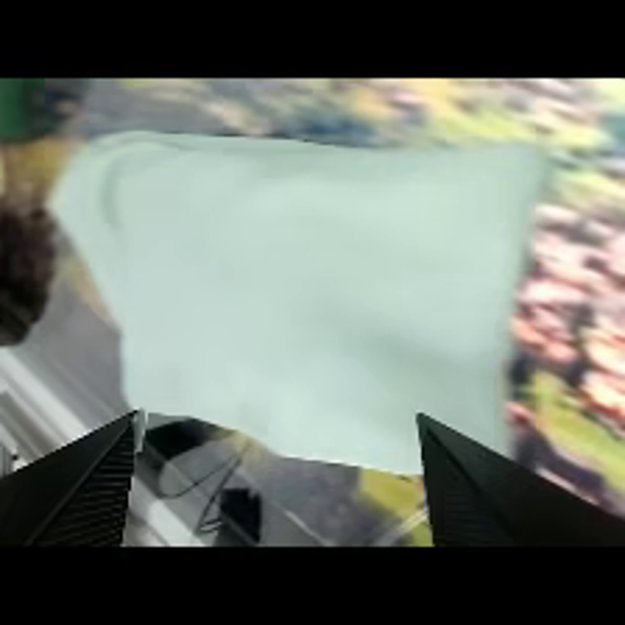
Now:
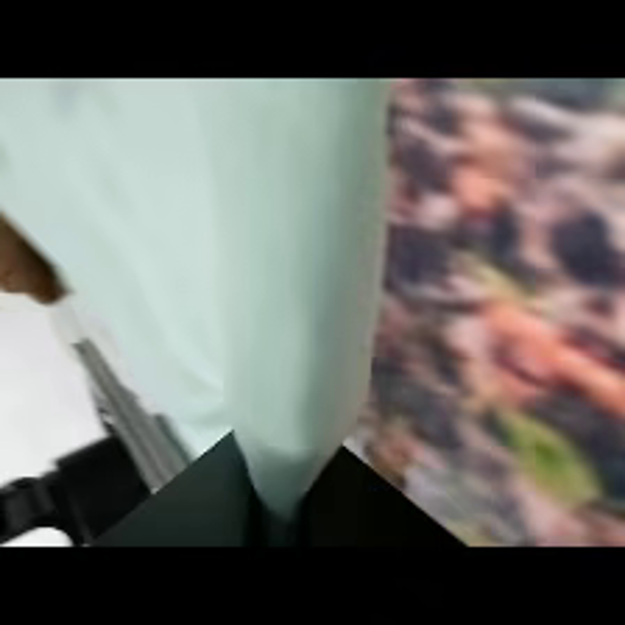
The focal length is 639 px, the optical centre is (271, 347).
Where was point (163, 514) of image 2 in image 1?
on the gripper
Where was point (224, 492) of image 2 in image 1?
on the gripper
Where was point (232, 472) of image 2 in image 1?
on the gripper
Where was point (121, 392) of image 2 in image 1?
[37, 427]
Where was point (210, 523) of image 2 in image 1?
on the gripper
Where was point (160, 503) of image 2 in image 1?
on the gripper
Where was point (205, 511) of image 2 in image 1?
on the gripper
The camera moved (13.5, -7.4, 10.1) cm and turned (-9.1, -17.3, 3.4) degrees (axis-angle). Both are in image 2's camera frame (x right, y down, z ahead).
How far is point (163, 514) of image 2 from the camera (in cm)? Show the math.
In image 1: it moves with the camera, so can't triangulate
Estimated depth ≈ 10.9 cm
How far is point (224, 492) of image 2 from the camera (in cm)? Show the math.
In image 1: it moves with the camera, so can't triangulate
Estimated depth ≈ 11.8 cm
